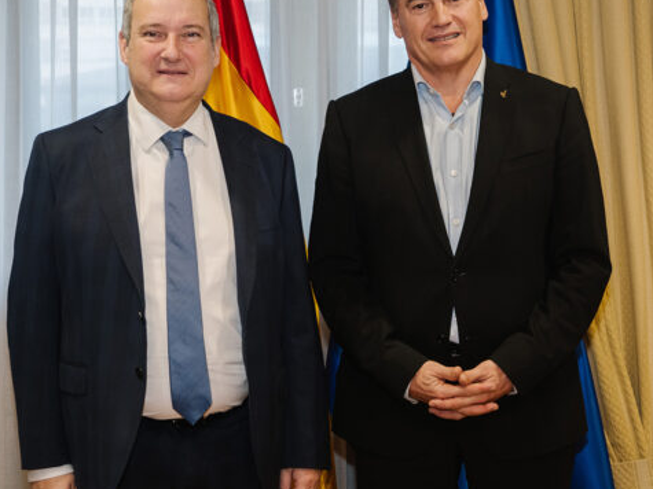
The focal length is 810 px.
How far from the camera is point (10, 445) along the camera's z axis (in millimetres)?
2484

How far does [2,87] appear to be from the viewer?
247 cm

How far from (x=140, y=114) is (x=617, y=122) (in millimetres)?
1453

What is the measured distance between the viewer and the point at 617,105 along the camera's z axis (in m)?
2.43

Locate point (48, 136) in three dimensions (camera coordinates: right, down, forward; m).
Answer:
(-0.57, -0.22, 1.68)

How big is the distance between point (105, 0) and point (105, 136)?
101cm

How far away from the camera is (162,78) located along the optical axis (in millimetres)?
1657

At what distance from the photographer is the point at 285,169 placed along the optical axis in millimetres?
1815

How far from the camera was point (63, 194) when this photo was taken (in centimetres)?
164

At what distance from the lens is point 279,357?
172 cm

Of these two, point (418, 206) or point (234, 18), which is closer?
point (418, 206)

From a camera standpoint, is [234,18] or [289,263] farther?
[234,18]

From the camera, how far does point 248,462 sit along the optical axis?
1.66 meters

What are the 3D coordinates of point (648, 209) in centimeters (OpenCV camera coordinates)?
(97, -11, 245)

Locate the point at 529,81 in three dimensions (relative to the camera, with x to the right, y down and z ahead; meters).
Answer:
(0.46, -0.37, 1.83)

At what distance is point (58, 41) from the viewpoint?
8.19ft

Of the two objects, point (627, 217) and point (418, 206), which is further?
point (627, 217)

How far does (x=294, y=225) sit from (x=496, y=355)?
513 millimetres

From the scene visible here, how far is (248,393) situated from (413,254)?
45 cm

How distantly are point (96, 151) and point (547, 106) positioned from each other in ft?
3.18
